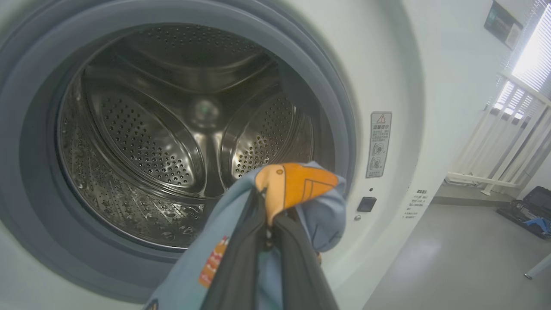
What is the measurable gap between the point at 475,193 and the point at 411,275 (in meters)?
1.334

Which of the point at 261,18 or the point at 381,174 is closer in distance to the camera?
the point at 261,18

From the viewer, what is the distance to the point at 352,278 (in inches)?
11.79

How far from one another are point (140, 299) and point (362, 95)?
32.1cm

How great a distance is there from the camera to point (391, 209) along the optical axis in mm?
265

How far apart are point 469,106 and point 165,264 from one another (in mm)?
406

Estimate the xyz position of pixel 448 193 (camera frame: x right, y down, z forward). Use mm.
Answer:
(1221, 296, 1430)

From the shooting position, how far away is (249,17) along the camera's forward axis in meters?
0.141

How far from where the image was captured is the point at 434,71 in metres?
0.187

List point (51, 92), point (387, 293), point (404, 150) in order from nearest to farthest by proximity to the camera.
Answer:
1. point (51, 92)
2. point (404, 150)
3. point (387, 293)

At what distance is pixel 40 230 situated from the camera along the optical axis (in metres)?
0.162

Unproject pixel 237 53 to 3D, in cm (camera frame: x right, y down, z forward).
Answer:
(-7.1, -19.0, 40.8)

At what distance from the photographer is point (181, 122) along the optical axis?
45.5cm

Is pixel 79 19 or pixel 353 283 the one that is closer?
pixel 79 19

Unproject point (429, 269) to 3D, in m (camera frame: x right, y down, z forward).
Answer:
(0.627, 0.478, 0.820)

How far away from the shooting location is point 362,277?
1.002 feet

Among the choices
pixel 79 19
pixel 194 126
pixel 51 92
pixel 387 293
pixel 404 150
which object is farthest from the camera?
pixel 387 293

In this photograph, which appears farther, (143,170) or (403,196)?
(143,170)

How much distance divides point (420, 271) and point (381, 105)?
0.913m

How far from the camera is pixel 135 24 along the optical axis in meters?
0.126

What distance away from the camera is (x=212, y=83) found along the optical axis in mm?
428

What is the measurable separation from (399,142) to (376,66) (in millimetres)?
95

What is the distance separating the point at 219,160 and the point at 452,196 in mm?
1661
